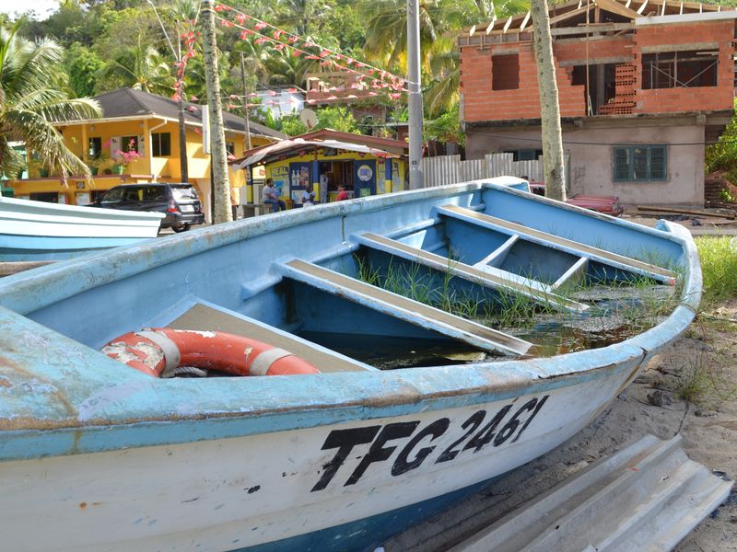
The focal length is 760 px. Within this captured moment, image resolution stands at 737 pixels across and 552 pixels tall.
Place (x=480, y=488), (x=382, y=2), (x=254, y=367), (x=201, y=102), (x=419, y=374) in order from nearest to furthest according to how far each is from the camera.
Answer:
1. (x=419, y=374)
2. (x=254, y=367)
3. (x=480, y=488)
4. (x=382, y=2)
5. (x=201, y=102)

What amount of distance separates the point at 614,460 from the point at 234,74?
50147 millimetres

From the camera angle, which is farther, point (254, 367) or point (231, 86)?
point (231, 86)

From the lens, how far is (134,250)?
2939 millimetres

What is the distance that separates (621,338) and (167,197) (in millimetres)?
21339

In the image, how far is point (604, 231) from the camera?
6.60 metres

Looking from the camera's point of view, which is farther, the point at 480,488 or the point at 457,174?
the point at 457,174

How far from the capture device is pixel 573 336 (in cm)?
409

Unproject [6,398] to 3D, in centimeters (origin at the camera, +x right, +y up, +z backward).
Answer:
(-75, -26, -158)

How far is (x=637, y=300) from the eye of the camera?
15.9ft

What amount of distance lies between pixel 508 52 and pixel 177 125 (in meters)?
14.0

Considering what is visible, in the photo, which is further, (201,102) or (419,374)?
(201,102)

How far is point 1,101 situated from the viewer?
19.1 metres

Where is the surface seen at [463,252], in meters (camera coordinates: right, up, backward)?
(0.78, 0.19, -6.21)

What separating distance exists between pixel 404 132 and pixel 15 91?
17.6 metres

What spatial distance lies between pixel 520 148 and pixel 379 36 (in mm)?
9868

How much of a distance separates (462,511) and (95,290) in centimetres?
191

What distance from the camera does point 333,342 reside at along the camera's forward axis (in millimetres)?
4043

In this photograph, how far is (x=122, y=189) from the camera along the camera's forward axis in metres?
24.6

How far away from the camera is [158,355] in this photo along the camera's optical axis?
2557 millimetres

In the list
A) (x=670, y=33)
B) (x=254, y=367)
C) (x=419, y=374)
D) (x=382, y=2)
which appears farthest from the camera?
(x=382, y=2)

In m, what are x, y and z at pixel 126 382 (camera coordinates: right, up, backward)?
(-0.56, -0.25, -1.75)

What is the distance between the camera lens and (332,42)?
169ft
